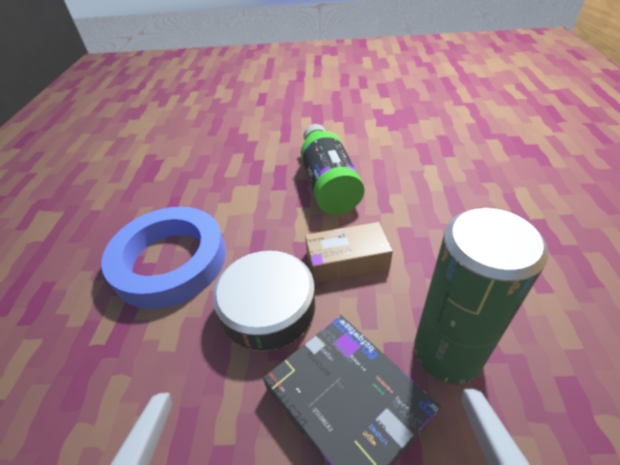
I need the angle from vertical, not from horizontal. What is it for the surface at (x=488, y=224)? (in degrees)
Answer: 90°
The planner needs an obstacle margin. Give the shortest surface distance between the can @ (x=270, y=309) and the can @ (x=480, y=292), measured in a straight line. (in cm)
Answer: 8.5 cm
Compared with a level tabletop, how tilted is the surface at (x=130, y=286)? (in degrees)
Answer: 1°
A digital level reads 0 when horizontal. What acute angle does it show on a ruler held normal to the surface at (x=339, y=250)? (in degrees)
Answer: 90°
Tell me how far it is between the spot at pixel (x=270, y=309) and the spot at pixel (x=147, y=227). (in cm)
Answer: 18.0 cm
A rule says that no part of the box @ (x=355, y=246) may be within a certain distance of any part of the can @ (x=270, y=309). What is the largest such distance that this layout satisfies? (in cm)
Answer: 0.7 cm
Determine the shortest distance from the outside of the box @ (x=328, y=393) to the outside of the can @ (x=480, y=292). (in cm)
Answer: 2.0 cm
